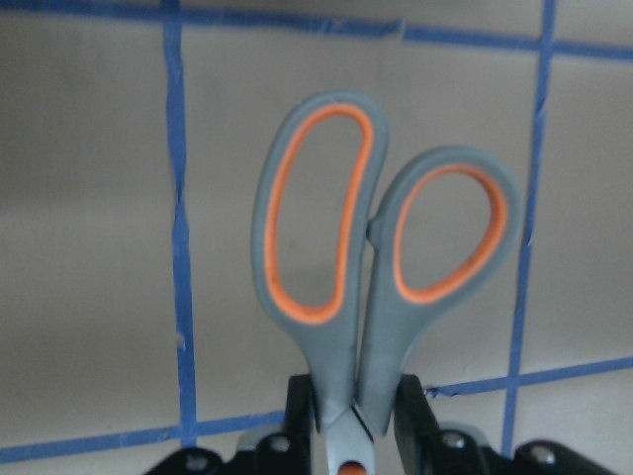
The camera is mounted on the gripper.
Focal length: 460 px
How far is pixel (231, 197) from me, looking through this camera, in centimetres? Pixel (231, 197) sits about 26.9 centimetres away.
How far is pixel (62, 239) from me, looking through this camera, in centimetres? Pixel (62, 239) sits about 25.0 centimetres away.
How far is pixel (497, 140) from me, looking through this camera, in centimetres? Pixel (497, 140) sits about 30.6 centimetres away.
How far is pixel (432, 294) from me, looking through this camera, in centimetres? Pixel (432, 294) sits about 14.1 centimetres away.
How far is pixel (112, 204) from me, looking through this camera, in centimetres? Pixel (112, 204) sits about 25.3 centimetres away.
How far is pixel (399, 273) from me, looking through this camera, in centimetres? Pixel (399, 273) sits about 13.7 centimetres away.
Checking: how far is pixel (590, 202) from my camera right now, in centimetres? About 33.6 centimetres.
